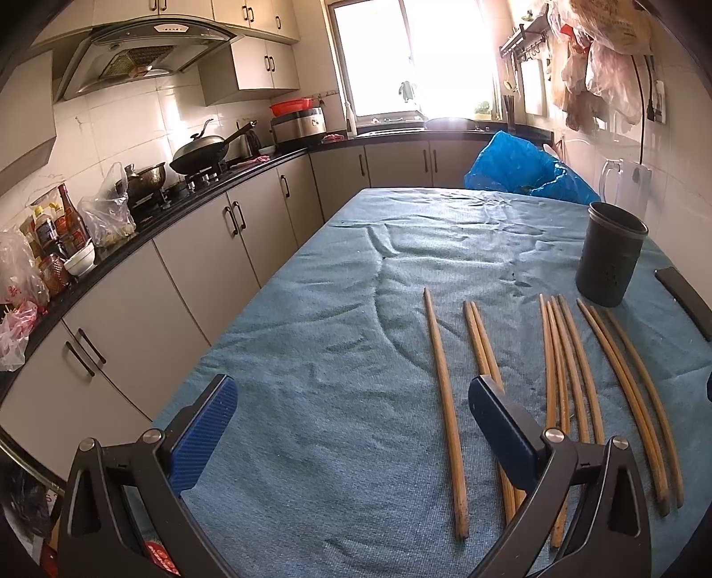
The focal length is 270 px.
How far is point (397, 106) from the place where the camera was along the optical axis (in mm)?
1684

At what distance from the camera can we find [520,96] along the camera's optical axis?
1.135 meters

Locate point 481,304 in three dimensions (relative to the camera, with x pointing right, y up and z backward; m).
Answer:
(0.131, -0.007, -0.258)

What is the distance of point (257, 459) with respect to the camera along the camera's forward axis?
0.161 meters

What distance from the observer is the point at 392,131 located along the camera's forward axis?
1.485 meters

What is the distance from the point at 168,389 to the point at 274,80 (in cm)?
191.6

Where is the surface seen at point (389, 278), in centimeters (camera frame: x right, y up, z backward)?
(4.1, 2.2, -31.5)

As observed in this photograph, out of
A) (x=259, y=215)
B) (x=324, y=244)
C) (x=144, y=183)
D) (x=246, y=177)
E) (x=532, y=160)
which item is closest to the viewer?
(x=324, y=244)

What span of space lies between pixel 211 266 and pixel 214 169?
0.543m

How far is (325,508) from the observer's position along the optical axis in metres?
0.129

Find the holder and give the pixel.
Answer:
(610, 254)

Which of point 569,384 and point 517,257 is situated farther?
point 517,257

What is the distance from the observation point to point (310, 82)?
5.284 ft

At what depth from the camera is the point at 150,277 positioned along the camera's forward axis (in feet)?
2.235

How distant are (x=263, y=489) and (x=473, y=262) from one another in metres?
0.326

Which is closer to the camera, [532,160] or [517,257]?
[517,257]

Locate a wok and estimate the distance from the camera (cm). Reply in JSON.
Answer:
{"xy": [200, 154], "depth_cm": 97.3}

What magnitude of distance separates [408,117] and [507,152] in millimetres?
1405

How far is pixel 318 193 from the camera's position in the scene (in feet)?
5.454
